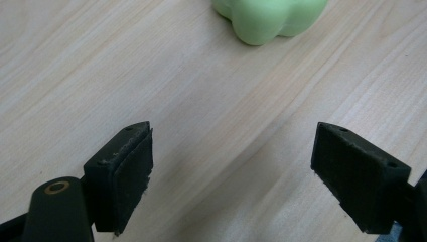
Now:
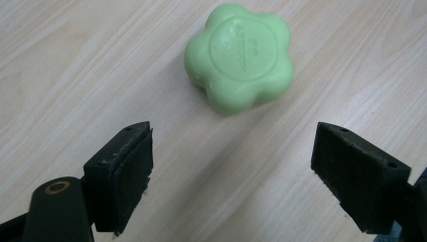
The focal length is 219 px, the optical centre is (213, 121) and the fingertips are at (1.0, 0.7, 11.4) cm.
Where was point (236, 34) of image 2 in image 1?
out of view
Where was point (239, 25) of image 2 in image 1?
out of view
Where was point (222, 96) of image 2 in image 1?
[253, 6]
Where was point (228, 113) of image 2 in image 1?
[254, 40]
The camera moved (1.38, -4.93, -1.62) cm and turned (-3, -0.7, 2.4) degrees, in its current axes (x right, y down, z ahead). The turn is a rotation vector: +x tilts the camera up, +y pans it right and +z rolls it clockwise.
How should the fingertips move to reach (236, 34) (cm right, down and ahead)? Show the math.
Same point in image 1: out of view, so can't triangulate
Depth ~ 12.1 cm
Right of the camera = (x - centre x) * depth / focal length = (236 - 213) * 12.1 / 219 = 1.3 cm
Down from the camera = (y - centre y) * depth / focal length = (34 - 121) * 12.1 / 219 = -4.8 cm
Offset = (right, down, depth) - fingertips = (1.3, -4.8, 12.1) - (1.0, 0.7, 11.4) = (0.3, -5.5, 0.7) cm
Between the fingers? no
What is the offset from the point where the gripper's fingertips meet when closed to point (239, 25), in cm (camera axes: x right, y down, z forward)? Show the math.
Same point in image 1: out of view, so can't triangulate
Depth ~ 12.2 cm
Right of the camera = (x - centre x) * depth / focal length = (239 - 213) * 12.2 / 219 = 1.4 cm
Down from the camera = (y - centre y) * depth / focal length = (25 - 121) * 12.2 / 219 = -5.3 cm
Offset = (right, down, depth) - fingertips = (1.4, -5.3, 12.2) - (1.0, 0.7, 11.4) = (0.4, -6.0, 0.8) cm
Between the fingers? no
